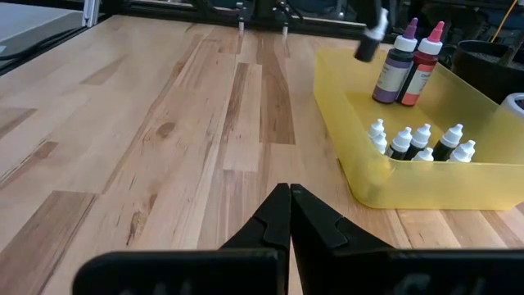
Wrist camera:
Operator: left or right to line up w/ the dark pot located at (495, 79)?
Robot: right
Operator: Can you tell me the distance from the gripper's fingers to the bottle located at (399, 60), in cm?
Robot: 34.9cm
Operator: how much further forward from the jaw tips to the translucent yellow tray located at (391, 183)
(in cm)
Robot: 10.6cm
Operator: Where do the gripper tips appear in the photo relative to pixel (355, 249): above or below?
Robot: above
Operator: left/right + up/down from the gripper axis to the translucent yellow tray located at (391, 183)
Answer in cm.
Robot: right by 9.9cm, down by 5.2cm
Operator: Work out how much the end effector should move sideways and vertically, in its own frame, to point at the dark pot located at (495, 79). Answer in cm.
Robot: right by 26.8cm, up by 2.3cm
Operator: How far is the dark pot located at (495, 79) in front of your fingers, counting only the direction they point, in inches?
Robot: 9.0in
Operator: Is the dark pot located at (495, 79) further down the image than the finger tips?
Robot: no
